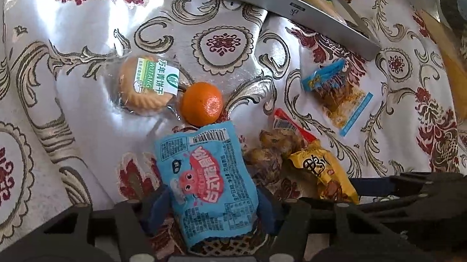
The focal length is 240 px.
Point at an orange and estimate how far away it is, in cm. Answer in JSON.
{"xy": [202, 100], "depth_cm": 19.6}
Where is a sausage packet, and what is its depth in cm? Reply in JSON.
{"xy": [342, 100], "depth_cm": 28.0}
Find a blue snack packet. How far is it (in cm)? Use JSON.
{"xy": [214, 198], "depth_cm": 13.5}
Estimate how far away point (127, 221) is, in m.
0.08
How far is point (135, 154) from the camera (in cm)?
16.5
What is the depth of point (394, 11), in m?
0.36
